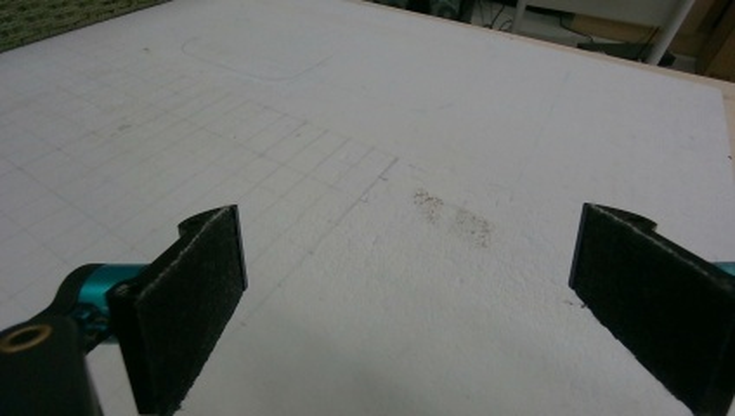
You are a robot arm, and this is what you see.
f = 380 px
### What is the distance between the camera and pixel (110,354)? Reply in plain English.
Seen from the camera, pixel (110,354) lies at a depth of 5.9 inches.

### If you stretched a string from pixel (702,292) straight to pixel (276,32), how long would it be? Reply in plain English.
The 3D distance between pixel (702,292) and pixel (276,32) comes to 16.9 inches.

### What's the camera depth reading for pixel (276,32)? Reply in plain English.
Measured from the camera, pixel (276,32) is 16.1 inches away.

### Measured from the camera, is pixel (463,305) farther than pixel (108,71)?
No.

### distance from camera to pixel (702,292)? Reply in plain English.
The z-distance from the camera to pixel (702,292) is 2.5 inches.

